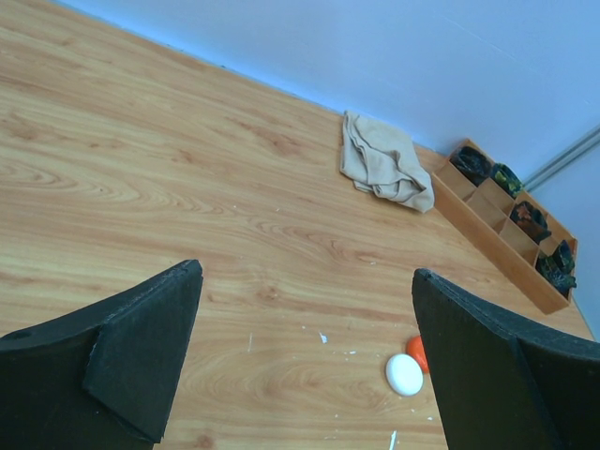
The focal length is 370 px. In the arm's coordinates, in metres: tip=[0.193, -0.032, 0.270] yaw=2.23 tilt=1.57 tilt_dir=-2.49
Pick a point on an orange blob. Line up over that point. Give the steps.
Orange blob: at (415, 349)
Going straight down, the gripper lands at: (178, 412)
Offset right in the picture: about 0.278 m
Offset up in the picture: about 0.106 m
Picture right, in the arm's axes = (cos(yaw), sin(yaw)) = (cos(2.23), sin(2.23)) = (-0.612, 0.790)
Picture up, in the arm's axes = (-sin(yaw), cos(yaw)) = (-0.790, -0.612)
Move = offset right * picture right + offset up * picture up = 0.278 * (-0.612, 0.790) + 0.106 * (-0.790, -0.612) = (-0.254, 0.155) m
New position = tip + move = (0.193, -0.032) + (-0.254, 0.155) = (-0.061, 0.123) m
Length of the move = sqrt((-0.254)^2 + 0.155^2) = 0.298 m
Lined up to begin with (within 0.02 m)? 0.298 >= 0.02, so no
